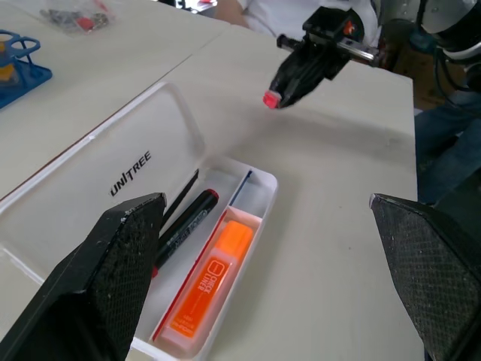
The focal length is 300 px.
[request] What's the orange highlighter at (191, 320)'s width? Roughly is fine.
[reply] 29 mm.
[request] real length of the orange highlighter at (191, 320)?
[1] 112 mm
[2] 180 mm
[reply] [1]
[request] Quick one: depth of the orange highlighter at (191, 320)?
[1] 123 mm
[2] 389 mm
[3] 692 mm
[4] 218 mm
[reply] [4]
